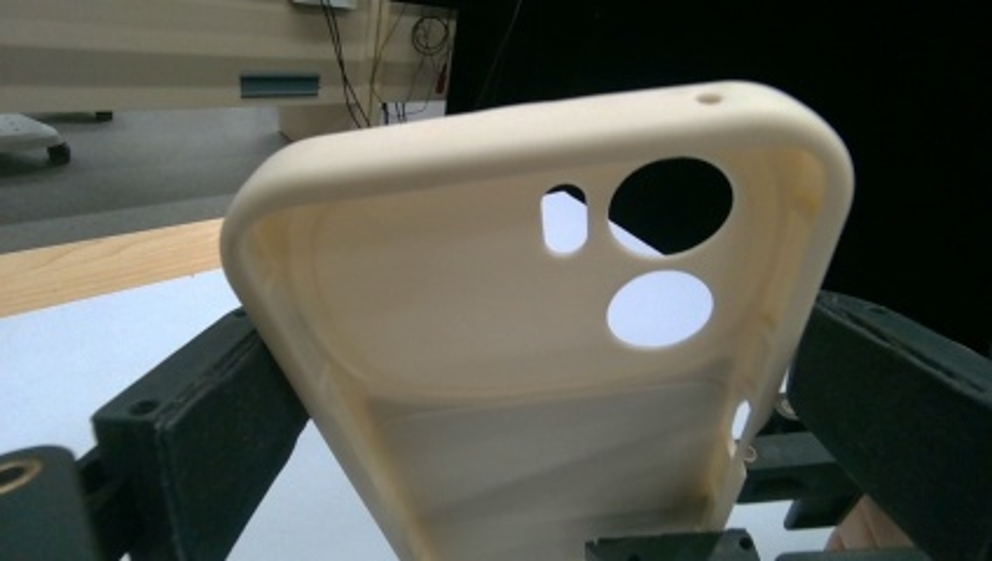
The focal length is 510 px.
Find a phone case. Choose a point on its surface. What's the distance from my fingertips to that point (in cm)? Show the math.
Where the fingertips would meet: at (540, 313), depth ≈ 11.4 cm
Phone case: at (492, 328), depth ≈ 8.3 cm
Ahead = object depth − fingertip depth = 8.3 − 11.4 = -3.1 cm
Right of the fingertips ≈ -1.0 cm
Down from the fingertips ≈ 0.0 cm
Straight-line distance = √(ahead² + right² + down²) = √((-3.1)² + (-1.0)² + 0.0²) = 3.3 cm
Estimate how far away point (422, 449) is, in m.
0.10
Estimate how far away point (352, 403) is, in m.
0.09
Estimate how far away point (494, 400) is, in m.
0.09
